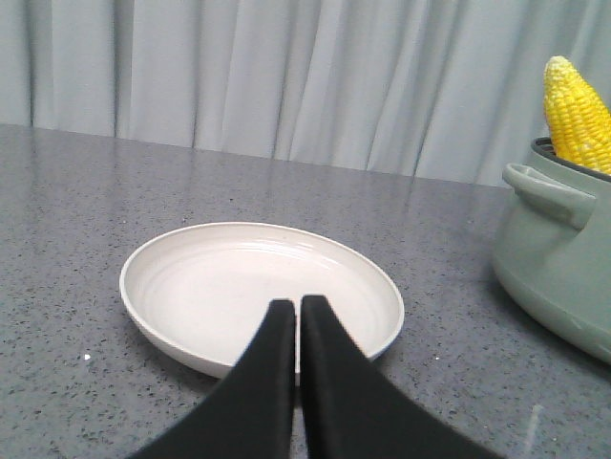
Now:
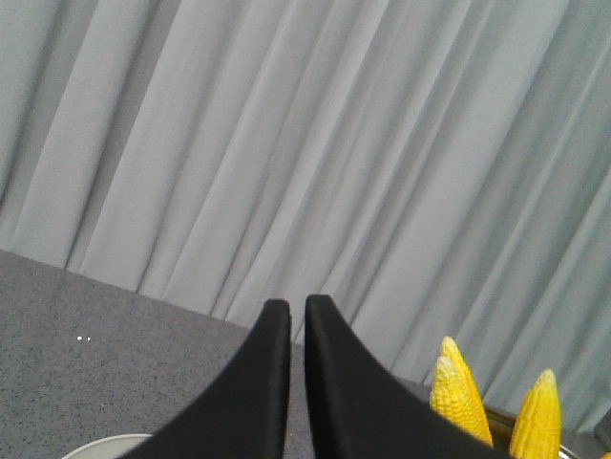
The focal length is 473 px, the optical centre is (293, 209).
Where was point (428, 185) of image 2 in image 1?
out of view
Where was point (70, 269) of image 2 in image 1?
[120, 136]
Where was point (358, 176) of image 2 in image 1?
out of view
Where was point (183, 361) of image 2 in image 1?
[256, 188]
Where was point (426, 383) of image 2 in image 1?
[517, 185]
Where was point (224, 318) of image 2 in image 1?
[288, 159]
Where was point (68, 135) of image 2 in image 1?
out of view
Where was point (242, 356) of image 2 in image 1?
on the gripper
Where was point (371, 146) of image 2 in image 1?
out of view
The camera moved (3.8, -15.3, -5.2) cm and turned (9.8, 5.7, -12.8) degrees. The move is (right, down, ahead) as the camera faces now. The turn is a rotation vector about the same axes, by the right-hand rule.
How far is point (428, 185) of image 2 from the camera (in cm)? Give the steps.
Match in image 1: out of view, so can't triangulate
Depth by eye ≈ 83.6 cm
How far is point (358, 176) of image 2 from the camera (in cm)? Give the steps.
Match in image 1: out of view, so can't triangulate
Depth by eye ≈ 81.7 cm
